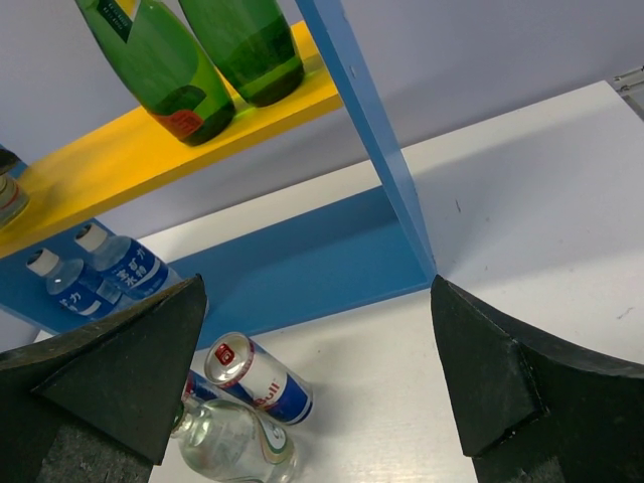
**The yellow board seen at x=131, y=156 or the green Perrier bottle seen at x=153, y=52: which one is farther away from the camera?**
yellow board

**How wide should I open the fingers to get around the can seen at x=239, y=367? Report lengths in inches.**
1.9

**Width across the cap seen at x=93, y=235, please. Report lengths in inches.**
1.2

